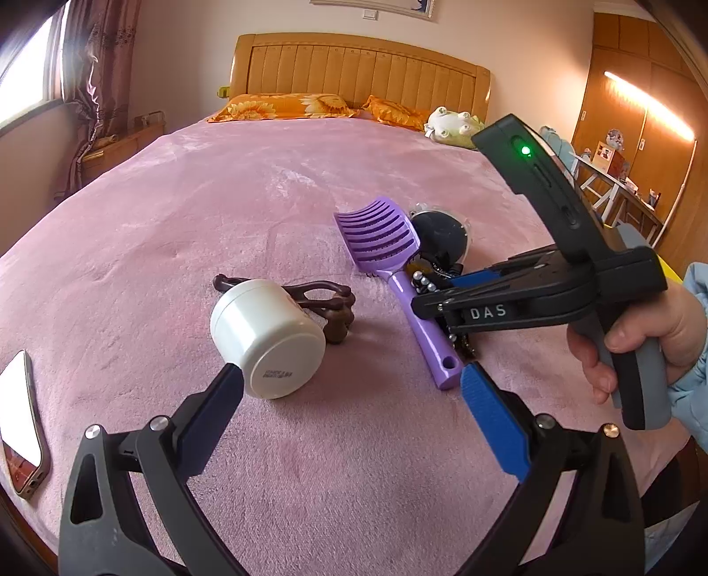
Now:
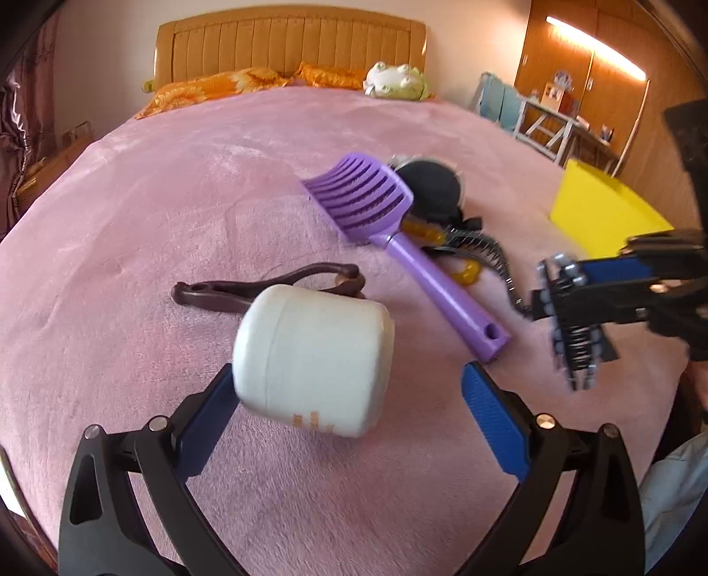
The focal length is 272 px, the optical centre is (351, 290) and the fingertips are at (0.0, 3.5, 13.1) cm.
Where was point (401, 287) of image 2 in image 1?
[390, 314]
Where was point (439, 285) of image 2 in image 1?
[419, 318]
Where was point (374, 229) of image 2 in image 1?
[382, 265]
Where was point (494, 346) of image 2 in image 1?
[447, 374]
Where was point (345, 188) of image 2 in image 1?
[368, 227]
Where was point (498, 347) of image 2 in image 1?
[451, 376]
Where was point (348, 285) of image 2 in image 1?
[336, 300]
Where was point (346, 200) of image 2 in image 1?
[366, 237]
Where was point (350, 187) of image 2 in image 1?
[372, 226]
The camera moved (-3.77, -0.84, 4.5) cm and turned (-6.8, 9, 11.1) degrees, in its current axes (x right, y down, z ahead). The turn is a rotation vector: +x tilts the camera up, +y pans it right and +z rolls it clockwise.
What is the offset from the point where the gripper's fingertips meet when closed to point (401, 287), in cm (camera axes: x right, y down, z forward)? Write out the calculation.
In image 1: (390, 314)
Lens distortion: small
Corrected for the turn = (390, 314) rotated by (6.8, -9, -11.1) degrees = (348, 278)
Disparity in x = 348 - 401 = -53 px
Pixels from centre = 348 - 351 = -3 px
Depth = (focal length * move right - pixels from centre * move ahead) / disparity = (272 * (-3.77) - (-3) * 4.5) / (-53) = (-1025.44 - (-13.5)) / (-53) = -1011.94 / (-53) = 19.1 cm
Right of the camera = (x - centre x) * depth / focal length = (401 - 351) * 19.1 / 272 = 3.5 cm
Down from the camera = (y - centre y) * depth / focal length = (287 - 290) * 19.1 / 272 = -0.2 cm
Offset = (right, down, depth) - fingertips = (3.5, -0.2, 19.1) - (0.0, 3.5, 13.1) = (3.5, -3.7, 6.0) cm
Would closing now pinch that exact spot? no
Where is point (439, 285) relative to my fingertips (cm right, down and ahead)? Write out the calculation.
In image 1: (419, 318)
Lens distortion: small
Corrected for the turn = (419, 318) rotated by (6.8, -9, -11.1) degrees = (376, 276)
Disparity in x = 376 - 439 = -63 px
Pixels from centre = 376 - 351 = 25 px
Depth = (focal length * move right - pixels from centre * move ahead) / disparity = (272 * (-3.77) - 25 * 4.5) / (-63) = (-1025.44 - 112.5) / (-63) = -1137.94 / (-63) = 18.1 cm
Right of the camera ~ 6.1 cm
Down from the camera ~ -0.4 cm
Offset = (right, down, depth) - fingertips = (6.1, -0.4, 18.1) - (0.0, 3.5, 13.1) = (6.1, -3.9, 5.0) cm
Would closing now pinch that exact spot? no
